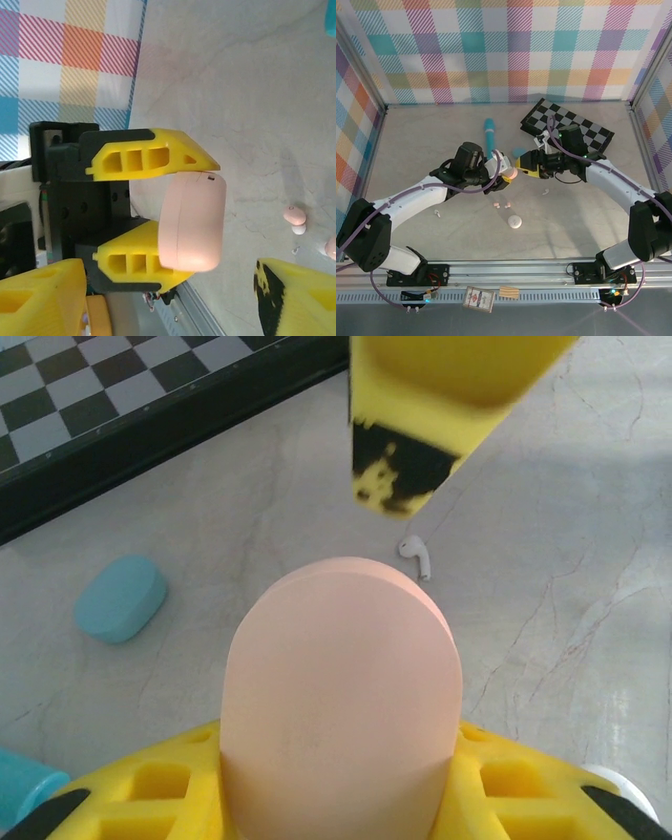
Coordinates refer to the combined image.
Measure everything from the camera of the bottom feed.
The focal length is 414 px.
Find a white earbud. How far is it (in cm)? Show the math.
Position in the image: (413, 546)
Edge pixels: (403, 539), (431, 571)
Apparent size = sqrt((431 - 403)**2 + (571 - 539)**2) = 43 px
Real size ~ 3.0 cm
Distance = focal length * real size / apparent size = 414 * 3.0 / 43 = 28.9 cm
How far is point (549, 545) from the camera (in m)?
0.275
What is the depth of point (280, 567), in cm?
28.6
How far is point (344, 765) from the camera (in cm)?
6.6
